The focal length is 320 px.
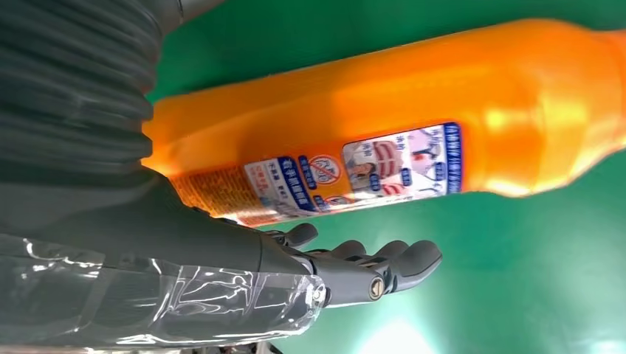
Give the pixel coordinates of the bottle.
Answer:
(370,110)

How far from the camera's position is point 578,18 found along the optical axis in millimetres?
157
